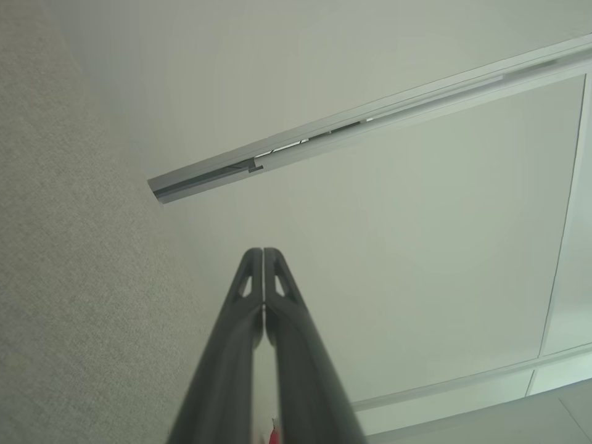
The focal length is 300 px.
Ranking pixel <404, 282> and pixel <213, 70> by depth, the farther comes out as pixel <404, 282>.
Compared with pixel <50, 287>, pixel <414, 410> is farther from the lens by 962 mm.
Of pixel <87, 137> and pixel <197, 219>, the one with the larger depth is pixel <197, 219>.
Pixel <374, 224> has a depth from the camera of 809 mm.
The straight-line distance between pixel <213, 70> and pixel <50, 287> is 545 mm.
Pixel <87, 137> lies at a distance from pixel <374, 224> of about 679 mm.
